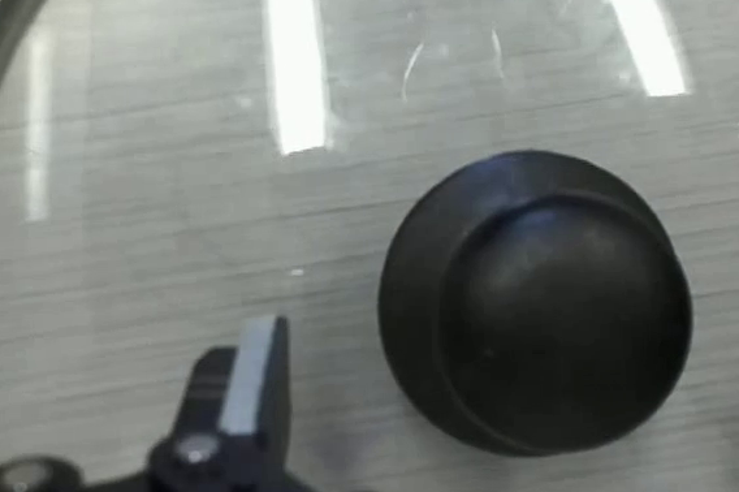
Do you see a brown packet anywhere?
No.
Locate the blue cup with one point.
The camera can't see the blue cup from here.
Give a pixel on the knob, and its distance along the optical axis in cm.
560,311, 16.8 centimeters
